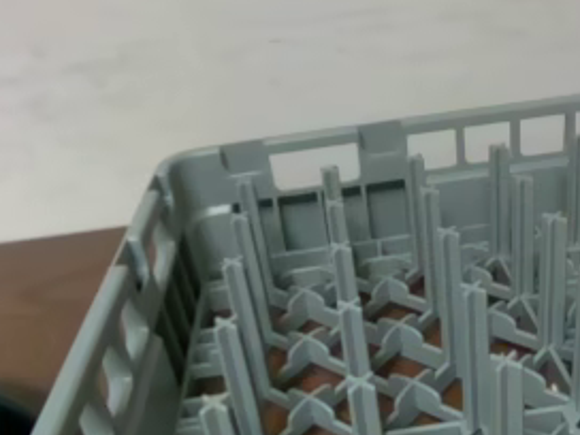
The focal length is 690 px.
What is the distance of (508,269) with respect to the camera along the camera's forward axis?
0.45m

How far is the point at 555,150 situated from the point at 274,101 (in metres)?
0.23

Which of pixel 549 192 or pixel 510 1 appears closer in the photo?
pixel 549 192

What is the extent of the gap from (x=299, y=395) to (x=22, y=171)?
37.5 cm

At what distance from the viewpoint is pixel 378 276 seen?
1.522ft

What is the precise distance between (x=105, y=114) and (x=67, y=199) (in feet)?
0.29

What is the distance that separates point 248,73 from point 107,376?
0.34m

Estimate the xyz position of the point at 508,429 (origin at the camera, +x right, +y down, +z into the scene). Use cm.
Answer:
(8.4, 8.2, 25.3)

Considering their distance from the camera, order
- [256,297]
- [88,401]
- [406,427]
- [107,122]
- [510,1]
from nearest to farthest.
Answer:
[88,401], [406,427], [256,297], [510,1], [107,122]

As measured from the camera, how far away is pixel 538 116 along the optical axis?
17.91 inches

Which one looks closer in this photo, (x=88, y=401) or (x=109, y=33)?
(x=88, y=401)

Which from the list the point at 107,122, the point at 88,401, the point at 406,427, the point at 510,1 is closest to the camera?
the point at 88,401

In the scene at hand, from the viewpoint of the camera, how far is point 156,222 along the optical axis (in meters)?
0.41

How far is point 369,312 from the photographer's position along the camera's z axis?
1.419ft

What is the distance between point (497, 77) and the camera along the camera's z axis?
574mm

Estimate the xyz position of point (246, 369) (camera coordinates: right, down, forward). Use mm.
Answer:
(-20, 73, 328)

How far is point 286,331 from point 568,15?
0.35 meters

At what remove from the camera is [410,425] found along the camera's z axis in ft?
1.09

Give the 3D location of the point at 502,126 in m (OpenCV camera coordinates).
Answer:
(0.152, -0.065, 0.488)

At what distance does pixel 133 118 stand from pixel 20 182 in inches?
4.64

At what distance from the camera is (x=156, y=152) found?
2.007ft

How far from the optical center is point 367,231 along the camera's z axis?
48.3 cm

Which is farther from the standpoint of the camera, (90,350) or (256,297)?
(256,297)
